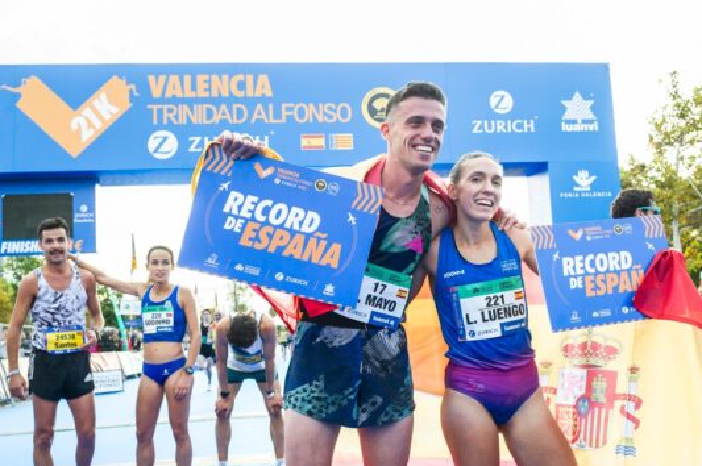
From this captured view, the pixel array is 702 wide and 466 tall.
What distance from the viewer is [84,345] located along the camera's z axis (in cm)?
526

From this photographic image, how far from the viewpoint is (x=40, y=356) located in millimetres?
5090

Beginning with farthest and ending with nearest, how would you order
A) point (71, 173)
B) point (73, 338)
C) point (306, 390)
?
point (71, 173), point (73, 338), point (306, 390)

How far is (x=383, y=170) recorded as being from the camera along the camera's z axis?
9.12ft

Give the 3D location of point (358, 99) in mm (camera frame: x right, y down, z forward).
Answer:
(124, -1929, 9184)

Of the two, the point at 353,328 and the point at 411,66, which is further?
the point at 411,66

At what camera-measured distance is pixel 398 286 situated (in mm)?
2601

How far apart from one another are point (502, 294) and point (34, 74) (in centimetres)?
842

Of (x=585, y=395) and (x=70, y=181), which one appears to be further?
(x=70, y=181)

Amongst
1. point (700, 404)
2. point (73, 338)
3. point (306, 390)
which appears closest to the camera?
point (306, 390)

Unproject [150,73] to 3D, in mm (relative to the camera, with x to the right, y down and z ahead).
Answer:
(-2788, -2232, 9095)

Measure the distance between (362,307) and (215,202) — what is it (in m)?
0.72

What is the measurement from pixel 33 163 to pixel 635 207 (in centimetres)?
822

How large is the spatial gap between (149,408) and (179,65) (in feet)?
17.9

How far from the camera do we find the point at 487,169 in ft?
9.02

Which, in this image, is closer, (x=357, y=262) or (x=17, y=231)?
(x=357, y=262)

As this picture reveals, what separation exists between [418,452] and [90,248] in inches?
292

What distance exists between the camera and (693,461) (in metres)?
2.85

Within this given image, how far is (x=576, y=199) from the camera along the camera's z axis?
8.99 metres

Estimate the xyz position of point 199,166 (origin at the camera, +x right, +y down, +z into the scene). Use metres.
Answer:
(-0.60, -0.26, 2.56)

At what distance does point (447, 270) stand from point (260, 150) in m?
0.95

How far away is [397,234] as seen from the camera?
2.65 meters

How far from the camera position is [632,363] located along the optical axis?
3.20 metres
